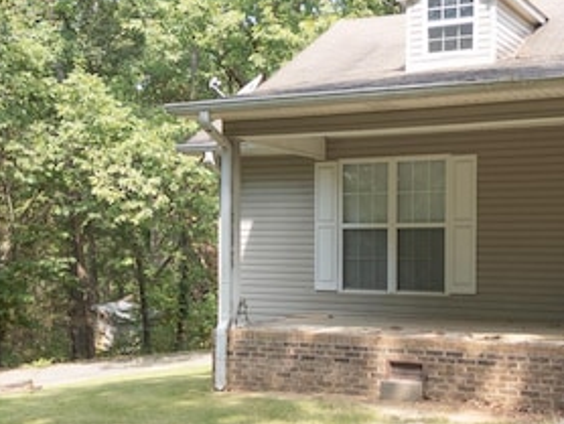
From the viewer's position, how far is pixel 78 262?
18.8m

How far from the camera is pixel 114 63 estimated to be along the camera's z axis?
1903 cm

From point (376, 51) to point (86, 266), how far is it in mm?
9549

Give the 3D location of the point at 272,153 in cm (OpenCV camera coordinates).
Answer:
(-11, -79, 1192)

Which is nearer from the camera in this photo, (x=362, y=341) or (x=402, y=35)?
(x=362, y=341)

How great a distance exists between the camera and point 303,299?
11.8 meters

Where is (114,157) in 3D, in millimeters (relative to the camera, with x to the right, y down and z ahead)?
(-2946, -955, 15896)

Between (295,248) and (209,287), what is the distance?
33.1ft

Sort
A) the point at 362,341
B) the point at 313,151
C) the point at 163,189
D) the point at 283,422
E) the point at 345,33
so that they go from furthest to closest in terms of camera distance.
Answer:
the point at 163,189 → the point at 345,33 → the point at 313,151 → the point at 362,341 → the point at 283,422

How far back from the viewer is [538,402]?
7.91 m

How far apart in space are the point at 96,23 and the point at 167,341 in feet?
25.7

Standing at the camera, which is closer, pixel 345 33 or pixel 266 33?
pixel 345 33

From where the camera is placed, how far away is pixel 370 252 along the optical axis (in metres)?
11.2

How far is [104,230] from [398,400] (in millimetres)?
12337

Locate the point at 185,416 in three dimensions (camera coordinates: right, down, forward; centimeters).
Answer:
(-87, 187, 797)

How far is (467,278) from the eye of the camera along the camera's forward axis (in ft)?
34.5

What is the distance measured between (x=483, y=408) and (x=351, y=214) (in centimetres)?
385

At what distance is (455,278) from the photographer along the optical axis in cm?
1058

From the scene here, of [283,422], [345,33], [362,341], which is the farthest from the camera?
[345,33]

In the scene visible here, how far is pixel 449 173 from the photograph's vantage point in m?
10.7

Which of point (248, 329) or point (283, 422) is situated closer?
point (283, 422)

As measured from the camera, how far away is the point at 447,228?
1063 cm

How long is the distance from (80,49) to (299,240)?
27.7ft
